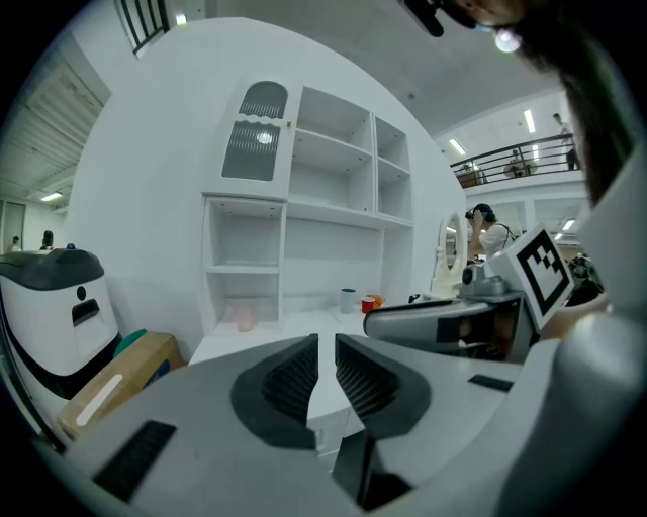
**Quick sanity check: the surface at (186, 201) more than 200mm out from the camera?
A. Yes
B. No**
A.

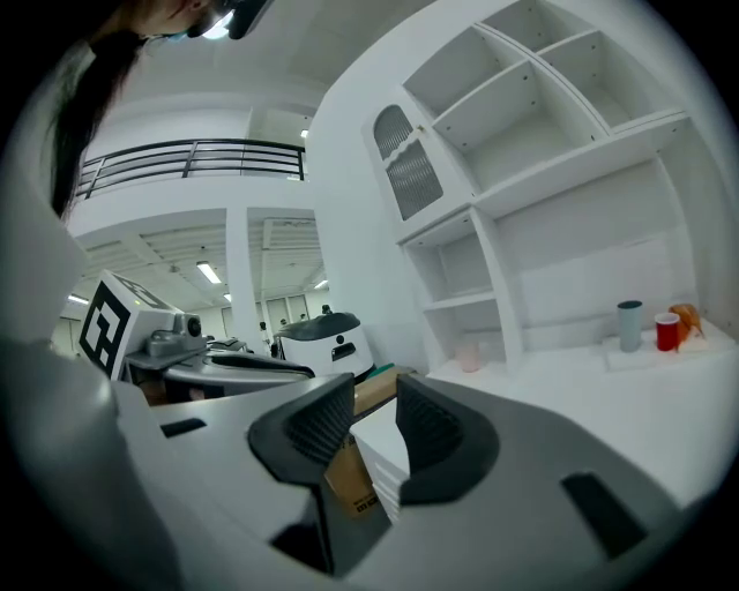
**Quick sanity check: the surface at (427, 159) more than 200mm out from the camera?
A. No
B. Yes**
B.

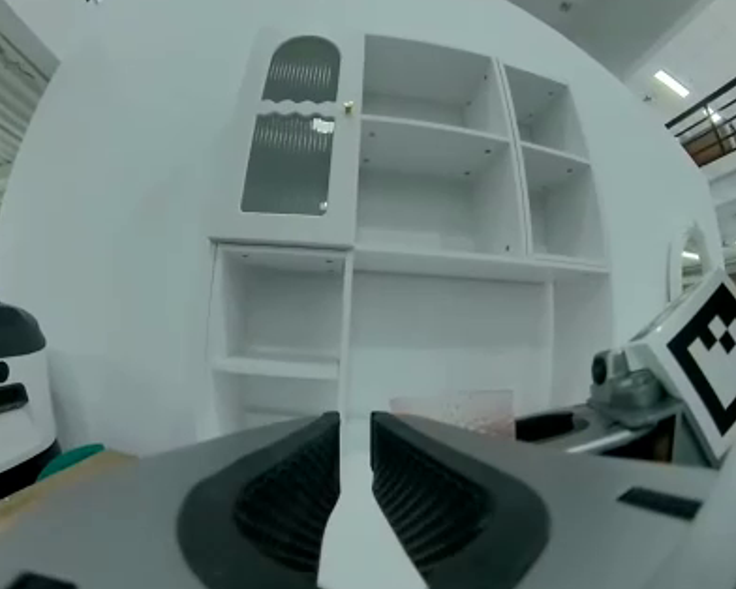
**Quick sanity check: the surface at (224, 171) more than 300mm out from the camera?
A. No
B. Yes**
B.

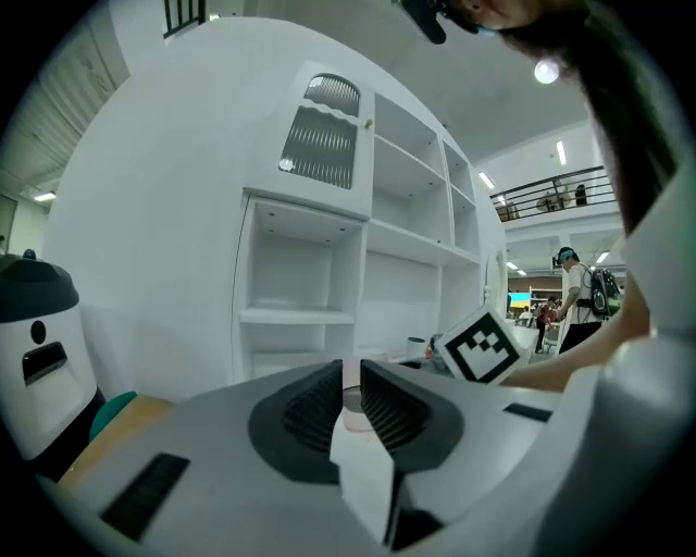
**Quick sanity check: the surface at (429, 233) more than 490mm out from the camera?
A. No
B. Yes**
B.

